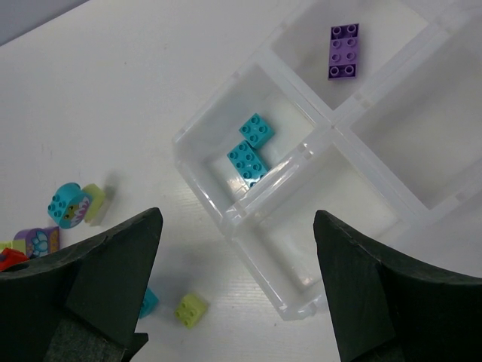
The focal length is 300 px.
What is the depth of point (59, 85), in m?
0.55
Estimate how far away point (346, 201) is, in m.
0.34
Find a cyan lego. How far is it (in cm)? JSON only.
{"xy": [257, 131], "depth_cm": 36.7}
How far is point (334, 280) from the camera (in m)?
0.11
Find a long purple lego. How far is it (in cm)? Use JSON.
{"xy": [343, 41], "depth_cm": 33.2}
